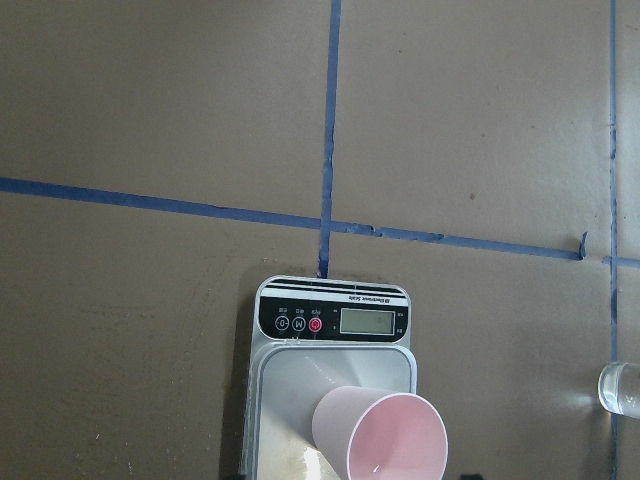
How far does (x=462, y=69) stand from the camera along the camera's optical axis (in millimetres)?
504

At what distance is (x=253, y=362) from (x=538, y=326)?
13.07 inches

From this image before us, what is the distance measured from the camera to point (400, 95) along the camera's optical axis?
1.538ft

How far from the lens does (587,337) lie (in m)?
0.55

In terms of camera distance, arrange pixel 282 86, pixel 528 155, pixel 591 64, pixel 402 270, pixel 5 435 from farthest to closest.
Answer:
pixel 591 64 > pixel 528 155 > pixel 402 270 > pixel 282 86 > pixel 5 435

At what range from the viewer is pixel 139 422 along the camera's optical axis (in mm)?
350

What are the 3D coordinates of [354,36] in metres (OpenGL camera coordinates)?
(0.033, 0.201, -0.453)

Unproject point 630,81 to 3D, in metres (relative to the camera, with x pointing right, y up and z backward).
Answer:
(0.415, 0.216, -0.619)

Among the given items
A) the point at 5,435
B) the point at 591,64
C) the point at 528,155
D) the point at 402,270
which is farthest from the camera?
the point at 591,64

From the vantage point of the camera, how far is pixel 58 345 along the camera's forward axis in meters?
0.33

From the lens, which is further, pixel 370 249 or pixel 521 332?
pixel 521 332

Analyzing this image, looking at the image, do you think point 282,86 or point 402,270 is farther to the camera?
point 402,270

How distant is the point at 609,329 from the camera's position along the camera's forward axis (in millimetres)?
564

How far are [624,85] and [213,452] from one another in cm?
66.2

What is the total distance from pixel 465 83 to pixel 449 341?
276 mm

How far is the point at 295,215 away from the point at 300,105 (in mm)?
101

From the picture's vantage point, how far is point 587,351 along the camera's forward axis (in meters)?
0.55

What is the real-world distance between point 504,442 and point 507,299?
0.15 metres

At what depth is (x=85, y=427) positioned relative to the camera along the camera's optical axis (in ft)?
1.10

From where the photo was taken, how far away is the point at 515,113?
530 mm

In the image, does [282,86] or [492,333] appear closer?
[282,86]

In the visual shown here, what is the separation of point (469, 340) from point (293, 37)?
13.51 inches

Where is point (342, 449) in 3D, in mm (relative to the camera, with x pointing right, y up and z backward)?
(14, -132, -297)
